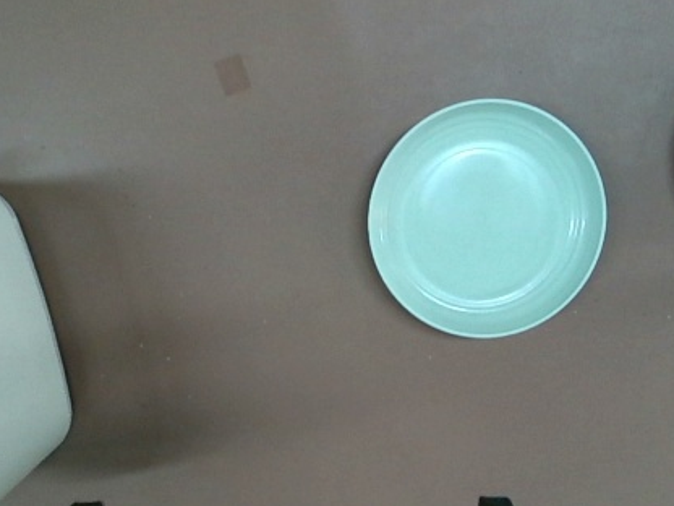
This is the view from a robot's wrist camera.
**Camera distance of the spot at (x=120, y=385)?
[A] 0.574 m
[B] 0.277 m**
A

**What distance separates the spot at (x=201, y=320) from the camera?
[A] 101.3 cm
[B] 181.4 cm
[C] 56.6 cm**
C

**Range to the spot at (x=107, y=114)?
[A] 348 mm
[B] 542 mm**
B

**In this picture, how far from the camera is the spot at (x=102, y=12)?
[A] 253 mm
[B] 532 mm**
B

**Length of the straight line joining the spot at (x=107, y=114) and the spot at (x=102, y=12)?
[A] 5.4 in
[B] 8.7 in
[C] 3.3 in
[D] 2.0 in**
C

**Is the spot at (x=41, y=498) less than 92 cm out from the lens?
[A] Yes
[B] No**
A

